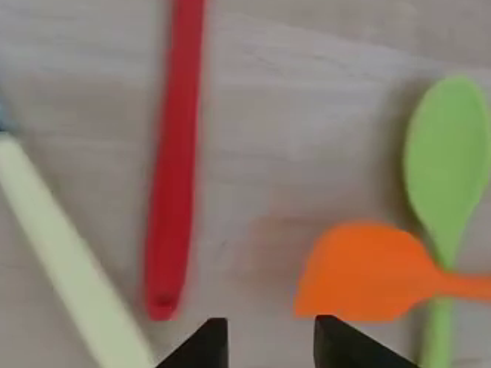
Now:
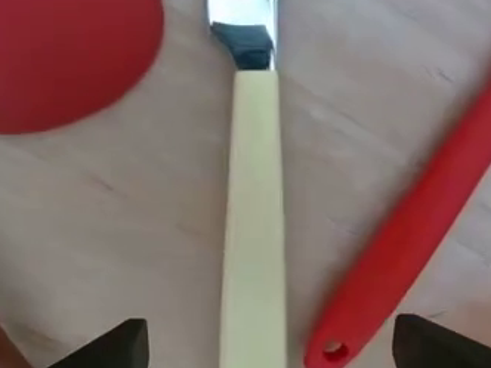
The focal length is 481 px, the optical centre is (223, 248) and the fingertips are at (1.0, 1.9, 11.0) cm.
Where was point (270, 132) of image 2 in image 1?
[29, 173]
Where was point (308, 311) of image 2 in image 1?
[136, 275]
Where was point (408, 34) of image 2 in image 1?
[91, 63]
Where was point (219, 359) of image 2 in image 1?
[85, 342]
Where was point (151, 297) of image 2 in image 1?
[16, 323]
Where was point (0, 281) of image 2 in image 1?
out of view
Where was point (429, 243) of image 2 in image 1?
[187, 196]
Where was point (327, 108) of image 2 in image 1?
[62, 136]
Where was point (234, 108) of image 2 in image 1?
out of view
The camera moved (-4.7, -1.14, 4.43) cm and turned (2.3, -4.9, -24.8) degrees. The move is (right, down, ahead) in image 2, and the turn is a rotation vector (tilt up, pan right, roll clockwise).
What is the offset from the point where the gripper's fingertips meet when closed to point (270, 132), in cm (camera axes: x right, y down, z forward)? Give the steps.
In image 1: (29, 173)
Lens distortion: small
Corrected for the turn = (29, 173) rotated by (-2.3, 4.9, 24.8) degrees = (119, 131)
Disparity in x = 119 - 270 = -151 px
Pixels from centre = 119 - 223 = -104 px
Depth = (focal length * move right - pixels from centre * move ahead) / disparity = (481 * (-4.7) - (-104) * 4.43) / (-151) = (-2260.7 - (-460.72)) / (-151) = -1799.98 / (-151) = 11.9 cm
Right of the camera = (x - centre x) * depth / focal length = (270 - 223) * 11.9 / 481 = 1.2 cm
Down from the camera = (y - centre y) * depth / focal length = (132 - 248) * 11.9 / 481 = -2.9 cm
Offset = (right, down, depth) - fingertips = (1.2, -2.9, 11.9) - (1.0, 1.9, 11.0) = (0.2, -4.8, 0.9) cm
Between the fingers? no
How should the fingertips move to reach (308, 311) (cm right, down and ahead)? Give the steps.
In image 1: (136, 275)
Lens distortion: small
Corrected for the turn = (136, 275) rotated by (-2.3, 4.9, 24.8) degrees = (169, 263)
Disparity in x = 169 - 308 = -139 px
Pixels from centre = 169 - 223 = -54 px
Depth = (focal length * move right - pixels from centre * move ahead) / disparity = (481 * (-4.7) - (-54) * 4.43) / (-139) = (-2260.7 - (-239.22)) / (-139) = -2021.48 / (-139) = 14.5 cm
Right of the camera = (x - centre x) * depth / focal length = (308 - 223) * 14.5 / 481 = 2.6 cm
Down from the camera = (y - centre y) * depth / focal length = (311 - 248) * 14.5 / 481 = 1.9 cm
Offset = (right, down, depth) - fingertips = (2.6, 1.9, 14.5) - (1.0, 1.9, 11.0) = (1.6, 0.0, 3.5) cm
Between the fingers? no
